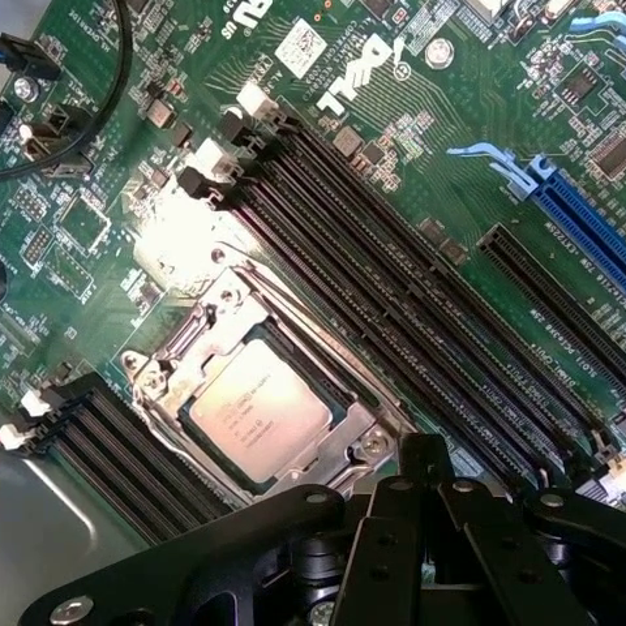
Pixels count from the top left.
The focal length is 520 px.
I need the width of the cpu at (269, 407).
My estimate is 3.8cm.
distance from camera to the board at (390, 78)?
Roughly 15.0cm from the viewpoint.
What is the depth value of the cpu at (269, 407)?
Maybe 17.4cm.
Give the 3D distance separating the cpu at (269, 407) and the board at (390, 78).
The distance is about 11.1cm.
